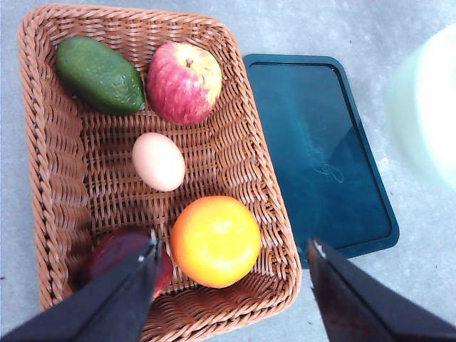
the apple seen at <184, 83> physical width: 6.8 cm
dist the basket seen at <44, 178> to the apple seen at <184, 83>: 13.5 cm
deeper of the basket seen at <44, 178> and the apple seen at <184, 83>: The apple
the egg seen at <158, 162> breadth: 5.8 cm
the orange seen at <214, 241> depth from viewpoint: 26.1 cm
